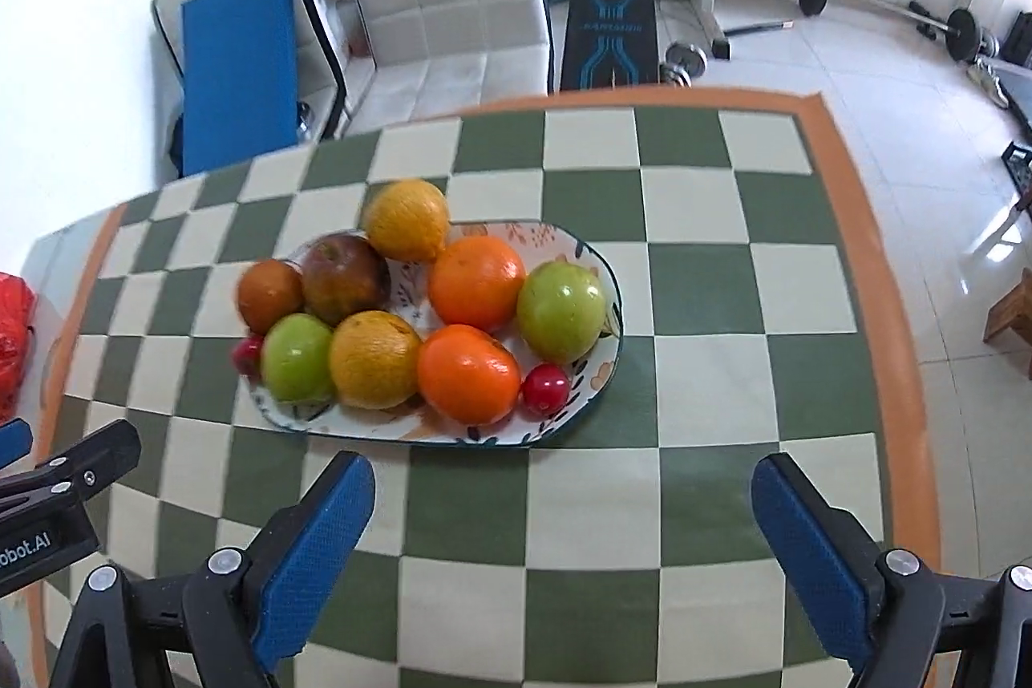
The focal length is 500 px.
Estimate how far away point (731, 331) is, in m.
0.330
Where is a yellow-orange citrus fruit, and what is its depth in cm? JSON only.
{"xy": [373, 358], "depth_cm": 27.1}
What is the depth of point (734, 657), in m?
0.237
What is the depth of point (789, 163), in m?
0.390
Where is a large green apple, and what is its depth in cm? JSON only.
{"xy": [563, 313], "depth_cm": 28.2}
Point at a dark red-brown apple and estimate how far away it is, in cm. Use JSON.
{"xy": [345, 277], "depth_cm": 30.2}
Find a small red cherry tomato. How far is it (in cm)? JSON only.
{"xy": [545, 389], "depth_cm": 28.5}
